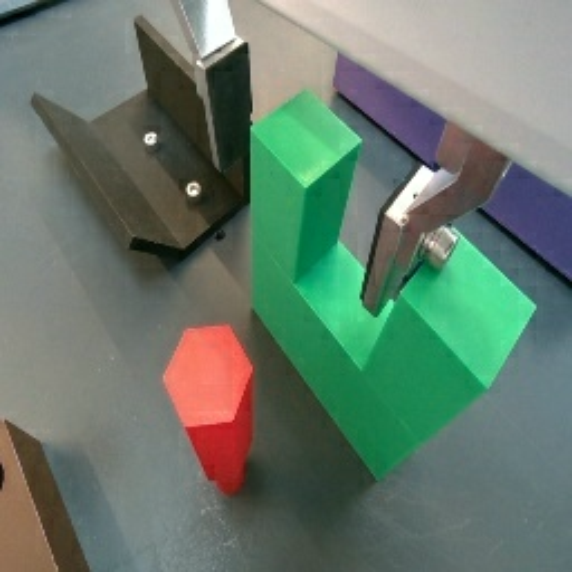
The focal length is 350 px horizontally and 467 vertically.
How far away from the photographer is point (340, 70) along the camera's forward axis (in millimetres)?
287

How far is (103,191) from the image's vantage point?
0.193 m

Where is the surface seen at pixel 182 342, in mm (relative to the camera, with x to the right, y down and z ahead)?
(-26, 11, 92)

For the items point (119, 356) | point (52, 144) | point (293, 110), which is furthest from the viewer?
point (52, 144)

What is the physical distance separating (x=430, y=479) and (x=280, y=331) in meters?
0.096

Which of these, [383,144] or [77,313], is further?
[383,144]

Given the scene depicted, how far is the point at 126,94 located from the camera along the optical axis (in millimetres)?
286

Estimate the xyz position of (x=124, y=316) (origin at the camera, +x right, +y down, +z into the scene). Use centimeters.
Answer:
(-9.1, 1.3, 20.4)

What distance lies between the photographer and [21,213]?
0.230 metres

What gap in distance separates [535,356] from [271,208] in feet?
0.593

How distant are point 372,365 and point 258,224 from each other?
6.7 centimetres

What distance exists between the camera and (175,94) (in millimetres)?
245

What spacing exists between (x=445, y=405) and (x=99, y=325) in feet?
0.596

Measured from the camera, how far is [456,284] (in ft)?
0.343

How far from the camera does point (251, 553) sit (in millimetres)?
159

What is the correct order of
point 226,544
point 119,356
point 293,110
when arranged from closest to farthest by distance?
point 293,110, point 226,544, point 119,356

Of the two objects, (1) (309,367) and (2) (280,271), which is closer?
(2) (280,271)

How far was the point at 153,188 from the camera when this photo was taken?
0.237 meters

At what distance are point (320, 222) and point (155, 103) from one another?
196mm

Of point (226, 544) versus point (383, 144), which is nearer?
point (226, 544)

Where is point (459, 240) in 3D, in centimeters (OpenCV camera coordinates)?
(5.7, -1.1, 11.0)

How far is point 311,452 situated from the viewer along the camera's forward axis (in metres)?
0.179

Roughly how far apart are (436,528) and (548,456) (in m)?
0.073
